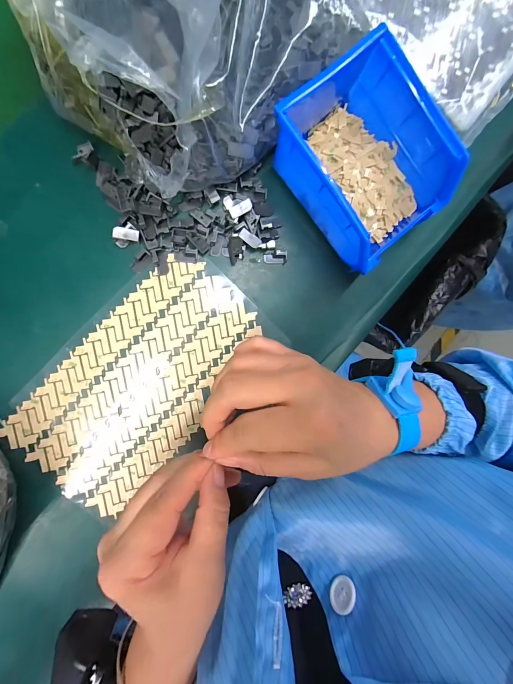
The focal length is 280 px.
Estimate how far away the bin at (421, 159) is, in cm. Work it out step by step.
Opposite edges: (314, 77), (423, 221)
Physical size ≈ 15.3 cm
Size in pixels = sqrt((423 - 314)^2 + (221 - 77)^2) = 181 px
Distance from the camera = focal length * physical size / size in pixels = 280 * 15.3 / 181 = 23.7 cm
